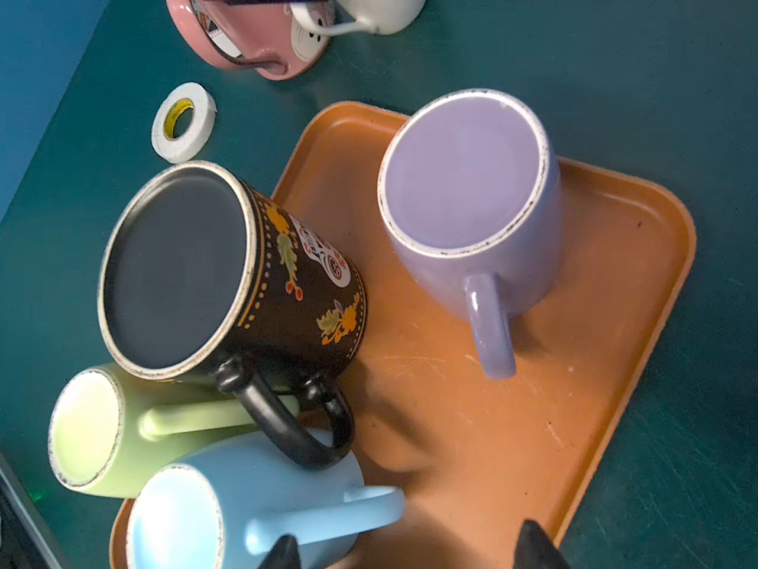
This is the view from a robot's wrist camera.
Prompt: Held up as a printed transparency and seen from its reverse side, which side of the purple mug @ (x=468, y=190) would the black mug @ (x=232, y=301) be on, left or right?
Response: right

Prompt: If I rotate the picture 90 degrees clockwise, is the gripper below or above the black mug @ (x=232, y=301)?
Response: below

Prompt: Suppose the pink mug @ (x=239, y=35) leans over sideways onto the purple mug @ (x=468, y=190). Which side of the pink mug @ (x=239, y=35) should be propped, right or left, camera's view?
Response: right

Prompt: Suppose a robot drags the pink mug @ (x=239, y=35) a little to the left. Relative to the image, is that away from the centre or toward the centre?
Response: away from the centre

